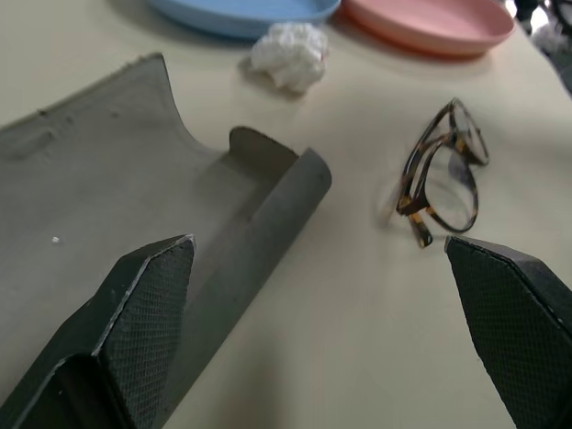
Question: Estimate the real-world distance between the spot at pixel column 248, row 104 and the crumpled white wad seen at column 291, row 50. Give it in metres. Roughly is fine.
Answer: Straight line: 0.05 metres.

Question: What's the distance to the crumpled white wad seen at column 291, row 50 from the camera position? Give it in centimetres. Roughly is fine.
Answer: About 24 centimetres.

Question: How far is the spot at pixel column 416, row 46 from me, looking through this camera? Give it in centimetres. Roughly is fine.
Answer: 34 centimetres, roughly.

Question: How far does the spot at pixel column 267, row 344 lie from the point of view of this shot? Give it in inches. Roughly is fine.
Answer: 5 inches.

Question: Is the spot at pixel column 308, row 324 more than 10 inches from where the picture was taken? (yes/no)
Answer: No.

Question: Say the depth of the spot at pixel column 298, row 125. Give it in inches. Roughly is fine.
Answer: Approximately 9 inches.

